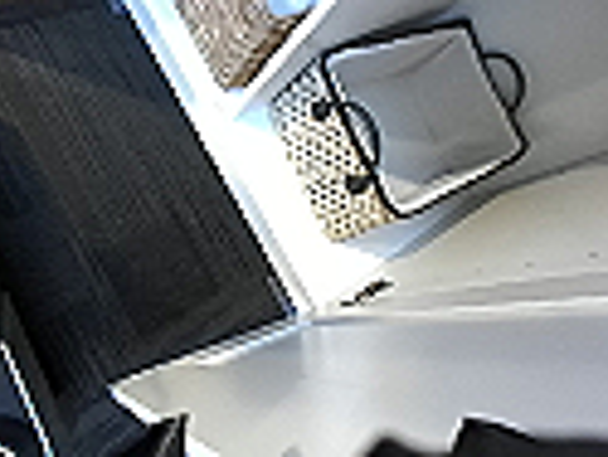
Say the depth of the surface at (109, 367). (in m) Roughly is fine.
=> About 0.66 meters from the camera.
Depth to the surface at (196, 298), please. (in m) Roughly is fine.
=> I'd say 0.77 meters.
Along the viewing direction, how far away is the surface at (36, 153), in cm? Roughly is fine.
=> Somewhere near 67 centimeters.
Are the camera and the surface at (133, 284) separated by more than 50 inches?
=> nope
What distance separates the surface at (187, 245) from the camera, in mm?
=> That's 781 millimeters.
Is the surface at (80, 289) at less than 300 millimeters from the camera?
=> nope
